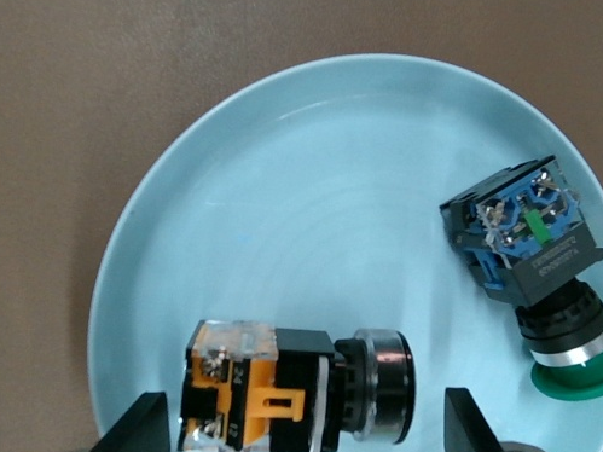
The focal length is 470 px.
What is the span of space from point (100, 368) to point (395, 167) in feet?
0.374

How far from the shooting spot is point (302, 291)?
16.4 centimetres

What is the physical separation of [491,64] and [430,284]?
0.087 meters

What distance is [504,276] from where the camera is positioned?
5.84 inches

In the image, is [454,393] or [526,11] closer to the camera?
[454,393]

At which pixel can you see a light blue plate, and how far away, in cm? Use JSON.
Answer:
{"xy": [309, 193], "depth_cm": 16.2}

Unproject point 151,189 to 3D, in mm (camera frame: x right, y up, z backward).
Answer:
(-44, 11, -142)

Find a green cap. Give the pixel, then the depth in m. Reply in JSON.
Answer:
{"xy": [589, 374], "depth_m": 0.153}

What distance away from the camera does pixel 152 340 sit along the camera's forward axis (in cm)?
15.5

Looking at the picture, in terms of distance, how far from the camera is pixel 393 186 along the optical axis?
166 mm

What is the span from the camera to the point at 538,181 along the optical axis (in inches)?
5.75

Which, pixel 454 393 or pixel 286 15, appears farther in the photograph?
pixel 286 15

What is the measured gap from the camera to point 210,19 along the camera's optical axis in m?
0.160

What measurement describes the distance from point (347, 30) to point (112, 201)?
0.100 metres

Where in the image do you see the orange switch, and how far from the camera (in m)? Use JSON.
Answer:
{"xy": [293, 393], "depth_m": 0.130}

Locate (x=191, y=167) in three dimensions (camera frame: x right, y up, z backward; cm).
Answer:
(-3.4, 1.8, -15.0)

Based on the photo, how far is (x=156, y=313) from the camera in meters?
0.155

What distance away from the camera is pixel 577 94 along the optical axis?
17.8 cm

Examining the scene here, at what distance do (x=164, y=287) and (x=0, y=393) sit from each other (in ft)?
0.199
